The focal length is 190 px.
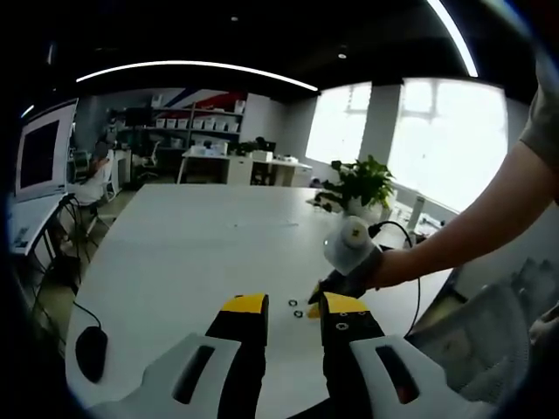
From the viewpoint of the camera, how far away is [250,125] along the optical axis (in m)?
4.947

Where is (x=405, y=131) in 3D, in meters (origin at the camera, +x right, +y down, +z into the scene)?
(1.796, -1.290, 2.245)

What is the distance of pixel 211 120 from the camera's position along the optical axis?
170.28 inches

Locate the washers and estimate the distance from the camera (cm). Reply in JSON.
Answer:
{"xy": [298, 312], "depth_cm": 33.7}

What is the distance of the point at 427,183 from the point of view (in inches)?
80.36

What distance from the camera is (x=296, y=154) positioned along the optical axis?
4862mm

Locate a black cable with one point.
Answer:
(410,244)

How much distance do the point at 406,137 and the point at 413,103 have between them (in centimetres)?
62.7

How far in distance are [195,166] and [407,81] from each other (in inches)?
188.60

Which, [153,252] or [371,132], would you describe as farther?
[371,132]

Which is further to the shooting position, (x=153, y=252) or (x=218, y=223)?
(x=218, y=223)

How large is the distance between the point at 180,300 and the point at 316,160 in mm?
4233

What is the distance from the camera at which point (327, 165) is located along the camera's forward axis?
3.866m

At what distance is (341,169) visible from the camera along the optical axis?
41.25 inches

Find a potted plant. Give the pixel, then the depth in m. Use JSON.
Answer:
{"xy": [359, 185], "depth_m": 0.961}

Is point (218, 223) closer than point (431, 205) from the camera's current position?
Yes

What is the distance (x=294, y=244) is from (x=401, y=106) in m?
3.057

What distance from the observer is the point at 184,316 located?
0.259 meters

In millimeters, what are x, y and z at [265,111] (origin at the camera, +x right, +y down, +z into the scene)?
(-761, -3163, 5006)

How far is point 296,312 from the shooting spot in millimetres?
336
